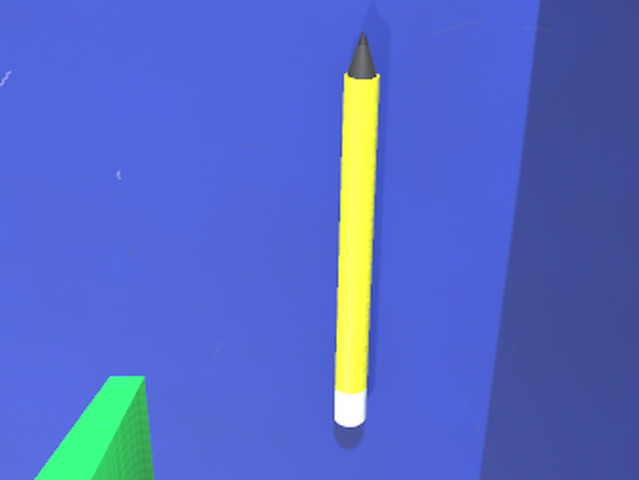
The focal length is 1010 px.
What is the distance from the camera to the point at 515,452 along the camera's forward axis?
336 millimetres

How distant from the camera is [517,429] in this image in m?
0.332

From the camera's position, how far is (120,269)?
0.302 meters

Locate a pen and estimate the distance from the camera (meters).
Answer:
(356, 235), 0.290 meters

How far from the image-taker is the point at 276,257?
303 millimetres

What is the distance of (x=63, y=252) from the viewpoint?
29.9 centimetres

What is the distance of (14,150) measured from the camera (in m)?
0.286
